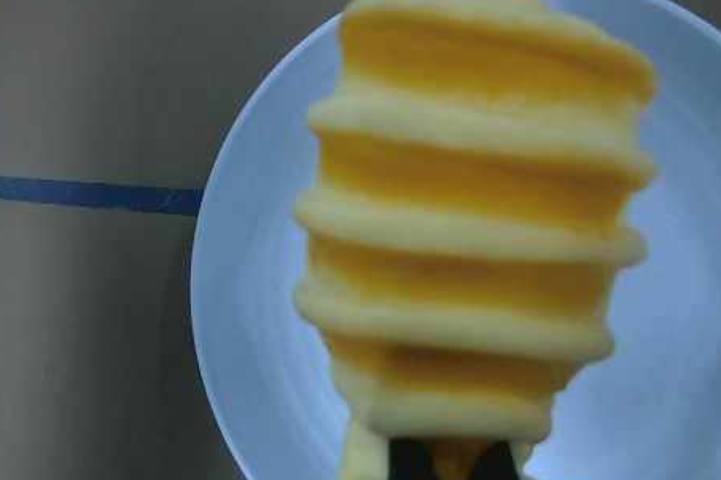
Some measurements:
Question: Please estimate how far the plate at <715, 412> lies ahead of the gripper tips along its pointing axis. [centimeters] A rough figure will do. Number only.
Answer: 6

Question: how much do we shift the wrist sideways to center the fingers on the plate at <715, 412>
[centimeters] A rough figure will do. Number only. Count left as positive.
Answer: -9

